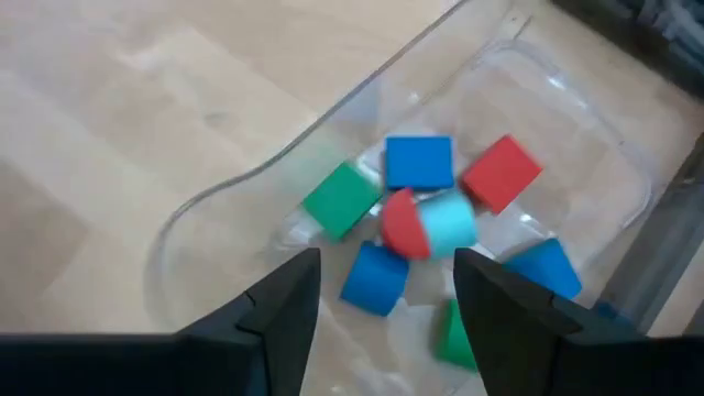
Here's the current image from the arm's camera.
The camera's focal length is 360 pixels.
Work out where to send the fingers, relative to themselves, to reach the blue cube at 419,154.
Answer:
Right 3 cm, up 1 cm, forward 11 cm.
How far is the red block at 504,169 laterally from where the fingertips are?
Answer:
Right 7 cm.
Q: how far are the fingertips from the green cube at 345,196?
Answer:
10 cm.
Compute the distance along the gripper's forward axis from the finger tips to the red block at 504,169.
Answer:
10 cm.
